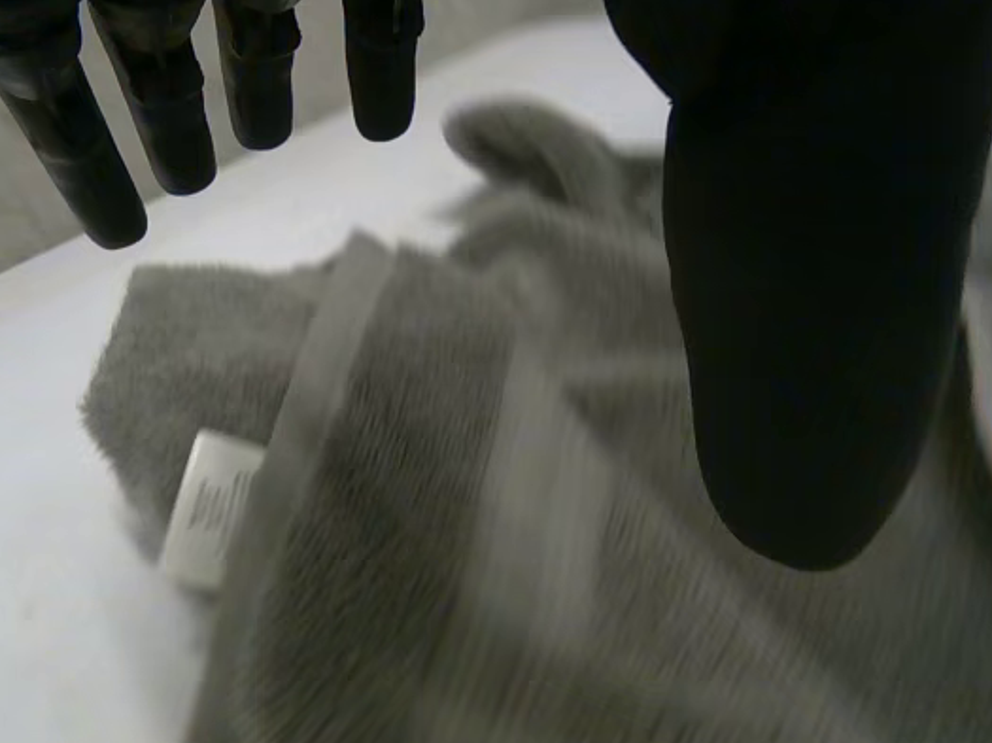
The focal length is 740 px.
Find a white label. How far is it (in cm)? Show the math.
Location: (210, 505)
Opposite edges: (181, 587), (233, 437)
Size in pixels = √((233 − 181)² + (587 − 437)²) = 159 px
Actual size ≈ 4.8 cm
Depth = focal length × actual size ÷ size in pixels = 740 × 4.8 ÷ 159 = 22.3 cm
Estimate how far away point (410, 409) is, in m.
0.234
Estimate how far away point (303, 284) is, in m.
0.294
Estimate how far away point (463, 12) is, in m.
0.905
